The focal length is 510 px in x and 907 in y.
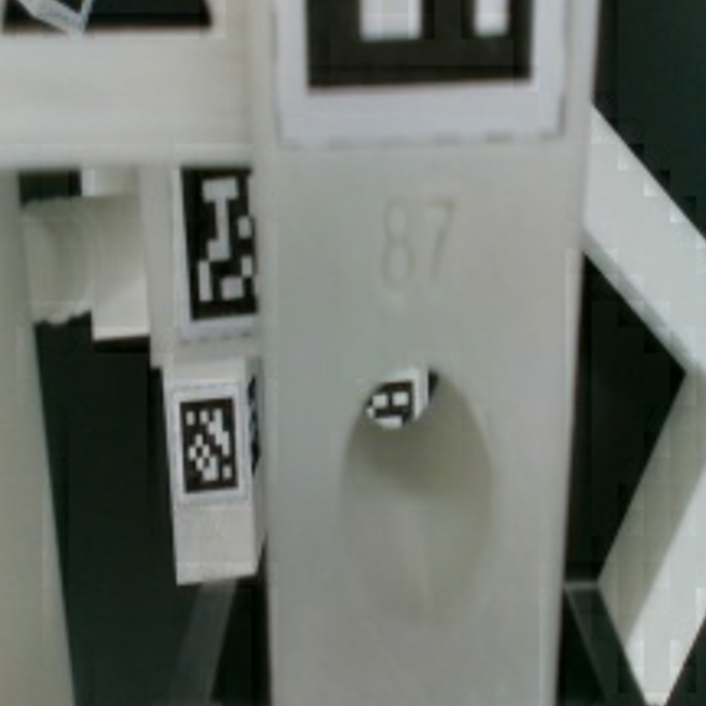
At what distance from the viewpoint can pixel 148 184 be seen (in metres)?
0.118

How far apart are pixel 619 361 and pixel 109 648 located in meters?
0.235

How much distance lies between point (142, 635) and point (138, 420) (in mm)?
57

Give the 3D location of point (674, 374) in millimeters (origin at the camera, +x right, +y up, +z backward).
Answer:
(134, -5, -214)

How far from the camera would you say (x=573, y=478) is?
220mm

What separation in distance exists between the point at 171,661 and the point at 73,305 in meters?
0.151

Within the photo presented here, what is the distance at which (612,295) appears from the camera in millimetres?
212

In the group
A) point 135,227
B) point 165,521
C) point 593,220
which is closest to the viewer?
point 135,227

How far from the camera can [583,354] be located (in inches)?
8.45

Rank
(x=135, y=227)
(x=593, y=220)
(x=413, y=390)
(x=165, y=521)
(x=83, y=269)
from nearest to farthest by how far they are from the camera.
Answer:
(x=83, y=269), (x=135, y=227), (x=593, y=220), (x=413, y=390), (x=165, y=521)

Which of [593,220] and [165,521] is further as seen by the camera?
[165,521]

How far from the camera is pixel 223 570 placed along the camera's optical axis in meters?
0.205

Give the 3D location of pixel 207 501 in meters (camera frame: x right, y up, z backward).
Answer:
(-0.057, -0.033, -0.203)

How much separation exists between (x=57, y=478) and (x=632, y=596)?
24.4 centimetres

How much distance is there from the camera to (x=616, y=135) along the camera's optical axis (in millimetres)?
187

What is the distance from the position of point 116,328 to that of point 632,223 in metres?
0.176

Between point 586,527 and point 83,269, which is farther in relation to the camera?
point 586,527

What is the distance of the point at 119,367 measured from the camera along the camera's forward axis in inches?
8.85

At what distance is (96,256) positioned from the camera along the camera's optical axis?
0.119 meters

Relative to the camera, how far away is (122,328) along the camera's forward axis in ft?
0.498

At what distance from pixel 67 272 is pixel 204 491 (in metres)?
0.098

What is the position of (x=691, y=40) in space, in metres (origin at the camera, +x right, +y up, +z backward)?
(0.131, 0.068, -0.198)

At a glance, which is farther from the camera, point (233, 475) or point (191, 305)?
point (233, 475)
